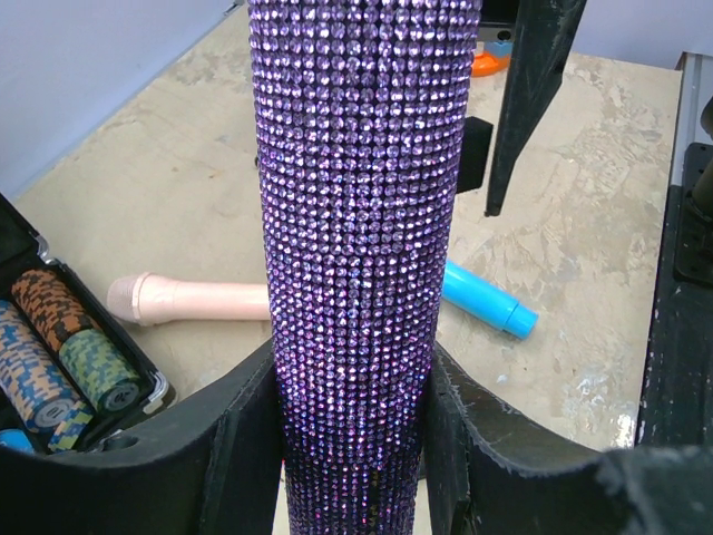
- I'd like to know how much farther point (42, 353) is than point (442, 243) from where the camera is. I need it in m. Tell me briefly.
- Looks like 0.321 metres.
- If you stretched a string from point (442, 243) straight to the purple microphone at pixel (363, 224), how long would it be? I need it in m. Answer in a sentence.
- I'd say 0.019 metres.
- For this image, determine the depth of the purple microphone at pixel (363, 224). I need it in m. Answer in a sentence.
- That's 0.082 metres.
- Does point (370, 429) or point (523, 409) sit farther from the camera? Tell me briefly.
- Point (523, 409).
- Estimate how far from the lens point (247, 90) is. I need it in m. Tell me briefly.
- About 0.682 metres from the camera.
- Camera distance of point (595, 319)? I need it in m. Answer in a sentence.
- It's about 0.420 metres away.
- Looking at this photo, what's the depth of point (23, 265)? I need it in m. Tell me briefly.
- Depth: 0.469 metres.
